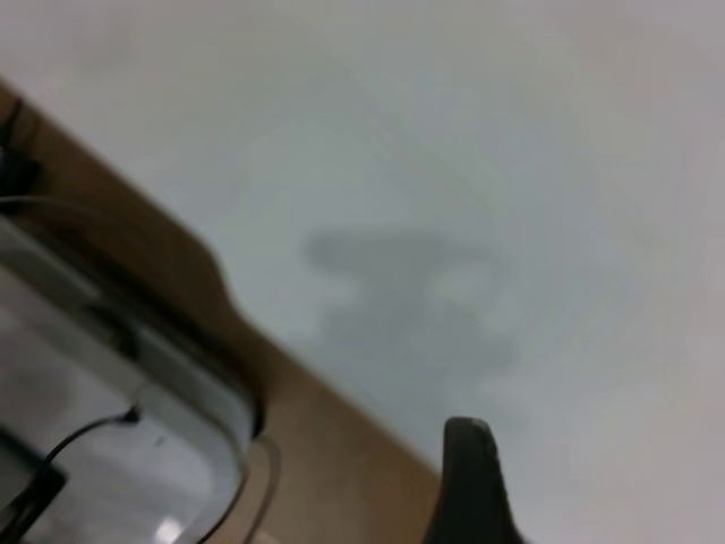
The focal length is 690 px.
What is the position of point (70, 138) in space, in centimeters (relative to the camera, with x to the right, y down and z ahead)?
(-19.2, -9.4, 46.9)

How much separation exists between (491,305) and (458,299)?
24 mm

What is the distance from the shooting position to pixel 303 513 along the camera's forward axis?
0.499m

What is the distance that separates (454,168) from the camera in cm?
49.1

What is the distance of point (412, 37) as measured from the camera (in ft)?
1.586

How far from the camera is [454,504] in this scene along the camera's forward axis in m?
0.096

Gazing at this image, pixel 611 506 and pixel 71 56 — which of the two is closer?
pixel 71 56

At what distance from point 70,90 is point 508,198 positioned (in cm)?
31.1

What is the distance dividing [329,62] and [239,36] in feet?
0.208

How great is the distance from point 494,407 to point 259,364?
173mm

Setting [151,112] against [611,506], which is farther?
[611,506]

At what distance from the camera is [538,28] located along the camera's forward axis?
1.601 ft

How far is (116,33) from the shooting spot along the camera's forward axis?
0.471 meters

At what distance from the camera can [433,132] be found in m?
0.489

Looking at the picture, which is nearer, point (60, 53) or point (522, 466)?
point (60, 53)

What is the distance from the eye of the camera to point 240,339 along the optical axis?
1.609ft

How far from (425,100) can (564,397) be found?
0.780 ft

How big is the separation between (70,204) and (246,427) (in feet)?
0.643

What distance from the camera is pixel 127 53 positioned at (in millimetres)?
473

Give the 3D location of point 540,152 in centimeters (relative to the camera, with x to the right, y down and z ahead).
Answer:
(13.2, -9.0, 49.4)

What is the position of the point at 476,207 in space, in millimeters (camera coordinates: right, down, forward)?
(86, -50, 494)
